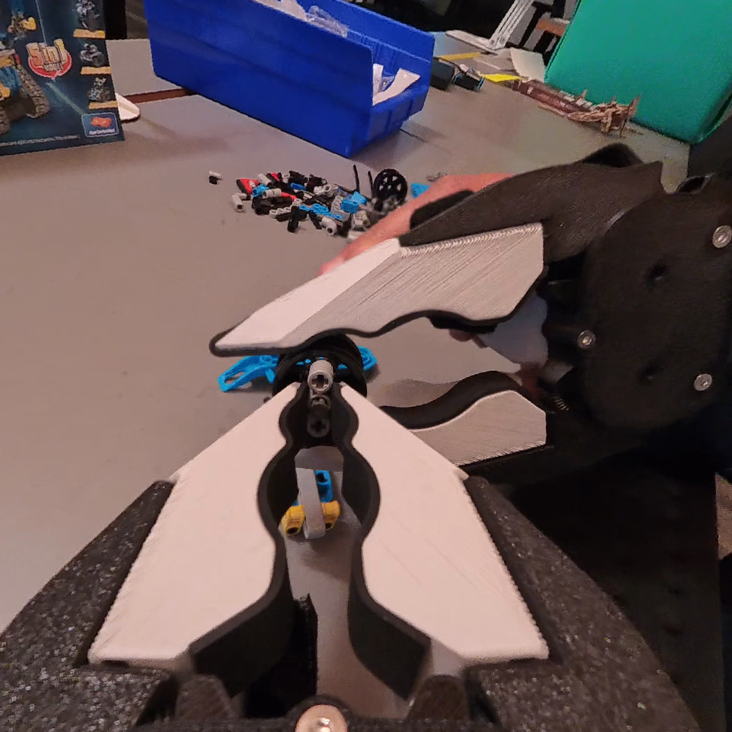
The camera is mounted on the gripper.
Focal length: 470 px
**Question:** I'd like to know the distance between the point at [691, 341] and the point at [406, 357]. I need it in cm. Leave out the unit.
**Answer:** 18.2

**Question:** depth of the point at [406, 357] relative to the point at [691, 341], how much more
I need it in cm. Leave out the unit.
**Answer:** 16.6

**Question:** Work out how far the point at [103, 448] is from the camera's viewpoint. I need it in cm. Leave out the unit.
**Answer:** 20.3

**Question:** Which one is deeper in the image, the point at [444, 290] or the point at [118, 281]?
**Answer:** point at [118, 281]

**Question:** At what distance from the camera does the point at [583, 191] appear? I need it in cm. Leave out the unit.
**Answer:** 14.2

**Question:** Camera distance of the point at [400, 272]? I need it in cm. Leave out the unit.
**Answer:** 14.0

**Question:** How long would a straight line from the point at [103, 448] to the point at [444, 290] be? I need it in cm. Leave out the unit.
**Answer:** 16.7

